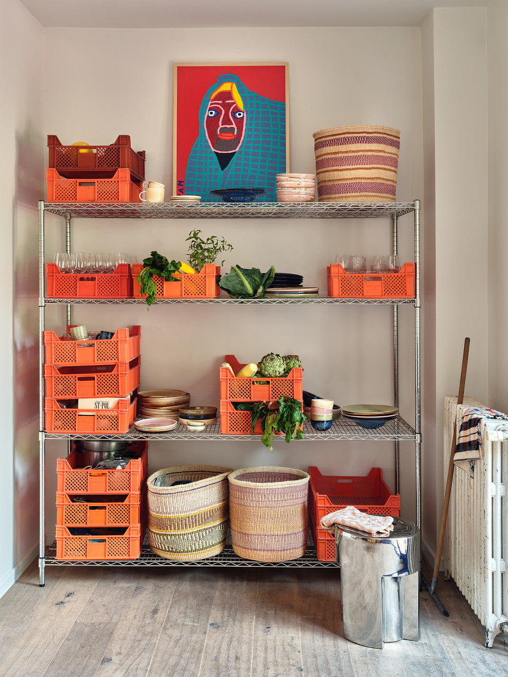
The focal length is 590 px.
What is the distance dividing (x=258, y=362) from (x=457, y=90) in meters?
1.76

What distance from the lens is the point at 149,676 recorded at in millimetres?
2184

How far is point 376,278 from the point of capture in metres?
2.86

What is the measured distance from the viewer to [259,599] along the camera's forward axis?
2760mm

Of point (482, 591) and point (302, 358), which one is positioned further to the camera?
point (302, 358)

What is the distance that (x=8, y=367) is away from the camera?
2889mm

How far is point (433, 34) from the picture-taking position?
9.98 feet

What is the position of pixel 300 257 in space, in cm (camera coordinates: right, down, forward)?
(26, -46, 331)

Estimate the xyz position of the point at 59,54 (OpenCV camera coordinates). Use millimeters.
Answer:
(-1084, -1581, 3273)

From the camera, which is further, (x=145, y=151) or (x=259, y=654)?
(x=145, y=151)

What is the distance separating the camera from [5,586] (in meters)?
2.82

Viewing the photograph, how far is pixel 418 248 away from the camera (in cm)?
294

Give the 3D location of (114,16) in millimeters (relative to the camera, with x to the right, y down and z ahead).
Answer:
(-745, -1714, 3135)

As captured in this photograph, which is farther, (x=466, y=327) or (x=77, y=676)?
(x=466, y=327)

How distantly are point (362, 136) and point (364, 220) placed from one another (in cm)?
57

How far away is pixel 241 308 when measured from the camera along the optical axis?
3338mm

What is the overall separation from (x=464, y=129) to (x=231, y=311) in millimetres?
1554

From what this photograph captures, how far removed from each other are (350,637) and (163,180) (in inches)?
96.6

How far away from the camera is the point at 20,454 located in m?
3.03

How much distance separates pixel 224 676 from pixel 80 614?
0.79 meters

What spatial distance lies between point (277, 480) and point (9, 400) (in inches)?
56.2
